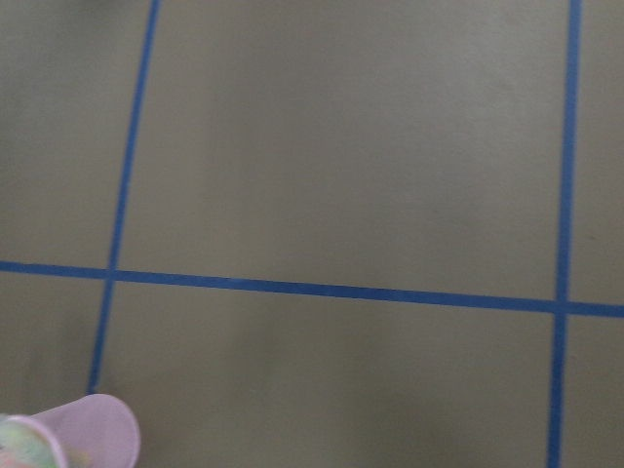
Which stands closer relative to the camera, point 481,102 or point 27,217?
point 481,102

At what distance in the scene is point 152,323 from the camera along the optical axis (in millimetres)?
416

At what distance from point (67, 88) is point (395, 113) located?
342 mm

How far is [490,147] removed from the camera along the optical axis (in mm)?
383

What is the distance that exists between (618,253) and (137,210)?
0.42 metres

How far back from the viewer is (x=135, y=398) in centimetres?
40.9

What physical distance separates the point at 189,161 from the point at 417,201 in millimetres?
218

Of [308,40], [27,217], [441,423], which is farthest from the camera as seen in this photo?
[27,217]

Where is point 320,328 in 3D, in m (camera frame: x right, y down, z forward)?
(0.007, 0.083, 0.388)

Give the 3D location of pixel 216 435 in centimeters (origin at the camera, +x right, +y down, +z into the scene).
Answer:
(-8.3, 17.7, 39.1)

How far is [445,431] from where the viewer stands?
1.175ft

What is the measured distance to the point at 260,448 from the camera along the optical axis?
0.38m

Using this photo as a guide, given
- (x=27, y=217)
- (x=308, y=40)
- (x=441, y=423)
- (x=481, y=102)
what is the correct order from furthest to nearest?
(x=27, y=217), (x=308, y=40), (x=481, y=102), (x=441, y=423)

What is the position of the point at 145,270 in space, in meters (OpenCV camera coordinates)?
(-0.157, 0.036, 0.425)

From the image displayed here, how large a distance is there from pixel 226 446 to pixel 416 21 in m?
0.41

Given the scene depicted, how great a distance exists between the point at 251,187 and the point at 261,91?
0.311ft

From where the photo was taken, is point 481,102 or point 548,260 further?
point 481,102

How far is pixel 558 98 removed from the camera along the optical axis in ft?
1.24

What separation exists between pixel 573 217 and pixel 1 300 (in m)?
0.54

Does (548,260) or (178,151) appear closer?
(548,260)

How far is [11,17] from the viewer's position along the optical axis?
503mm

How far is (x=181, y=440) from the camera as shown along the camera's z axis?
39.5 centimetres

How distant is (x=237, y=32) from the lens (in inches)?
17.50
